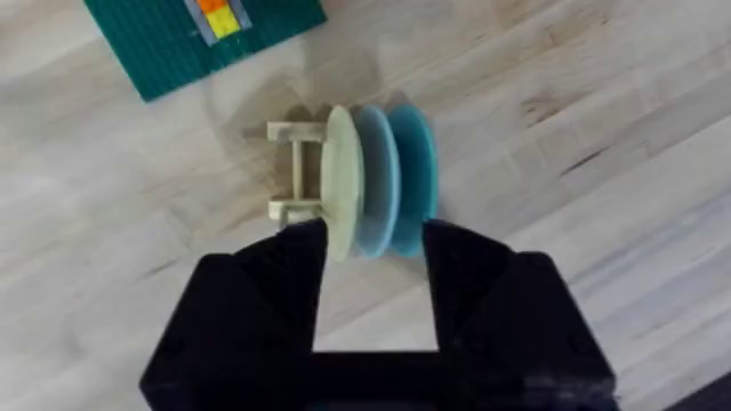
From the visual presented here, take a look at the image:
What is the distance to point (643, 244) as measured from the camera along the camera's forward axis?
44.9 centimetres

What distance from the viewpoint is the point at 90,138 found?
332 mm

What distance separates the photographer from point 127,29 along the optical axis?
317 millimetres

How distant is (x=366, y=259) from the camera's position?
1.300 feet

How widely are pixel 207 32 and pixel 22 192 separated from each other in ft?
0.68

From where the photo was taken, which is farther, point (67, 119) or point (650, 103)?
point (650, 103)

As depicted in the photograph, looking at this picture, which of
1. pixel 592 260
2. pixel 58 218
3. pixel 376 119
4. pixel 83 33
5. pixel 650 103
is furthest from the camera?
pixel 592 260

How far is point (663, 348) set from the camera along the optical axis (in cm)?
48.8

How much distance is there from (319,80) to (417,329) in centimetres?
25.9

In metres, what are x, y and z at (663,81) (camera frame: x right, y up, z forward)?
(0.287, 0.116, 0.409)

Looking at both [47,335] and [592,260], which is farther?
[592,260]

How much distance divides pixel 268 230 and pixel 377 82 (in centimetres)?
16.1

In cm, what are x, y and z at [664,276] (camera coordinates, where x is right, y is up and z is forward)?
(32.7, -8.6, 46.4)

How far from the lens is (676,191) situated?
441 mm

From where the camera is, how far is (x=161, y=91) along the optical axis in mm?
332

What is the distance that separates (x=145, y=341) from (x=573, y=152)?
1.442 ft

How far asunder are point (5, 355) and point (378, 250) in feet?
1.12

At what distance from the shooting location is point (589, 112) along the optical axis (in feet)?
1.32

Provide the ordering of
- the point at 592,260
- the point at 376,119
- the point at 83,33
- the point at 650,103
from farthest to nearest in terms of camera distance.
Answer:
1. the point at 592,260
2. the point at 650,103
3. the point at 83,33
4. the point at 376,119

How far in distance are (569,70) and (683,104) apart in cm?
13.4

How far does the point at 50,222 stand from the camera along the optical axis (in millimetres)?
340

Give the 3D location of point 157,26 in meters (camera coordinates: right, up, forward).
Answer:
(-0.164, 0.133, 0.320)
